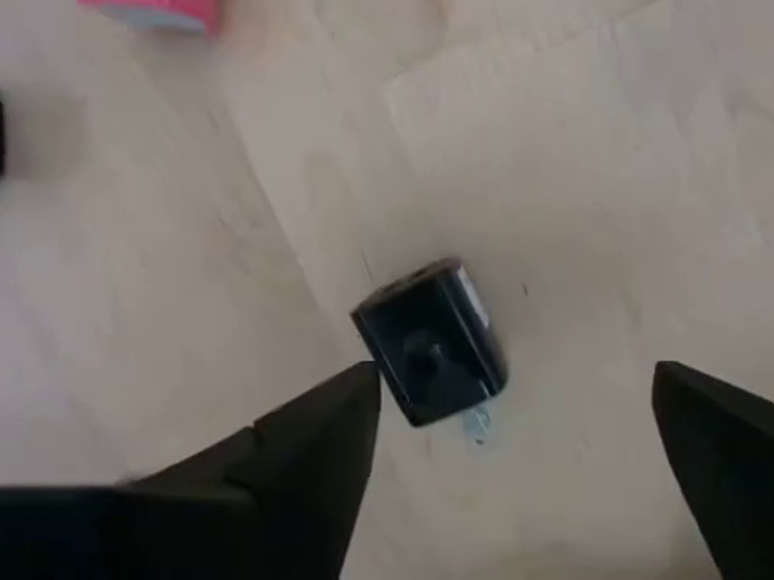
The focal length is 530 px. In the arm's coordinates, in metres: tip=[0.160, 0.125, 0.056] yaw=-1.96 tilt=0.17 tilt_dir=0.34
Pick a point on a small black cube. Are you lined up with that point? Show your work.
Small black cube: at (431, 342)
Going straight down, the gripper lands at: (521, 304)
Offset right in the picture: about -0.024 m
Offset up in the picture: about -0.004 m
Picture right, in the arm's axes = (cos(yaw), sin(yaw)) = (cos(-1.96), sin(-1.96)) = (-0.379, -0.925)
Picture up, in the arm's axes = (-sin(yaw), cos(yaw)) = (0.925, -0.379)
Move = offset right * picture right + offset up * picture up = -0.024 * (-0.379, -0.925) + (-0.004) * (0.925, -0.379) = (0.005, 0.024) m
Target = tip + move = (0.160, 0.125) + (0.005, 0.024) = (0.165, 0.149) m
Length of the move = sqrt(0.005^2 + 0.024^2) = 0.025 m
Lined up (within 0.02 m)? 0.025 >= 0.02, so no
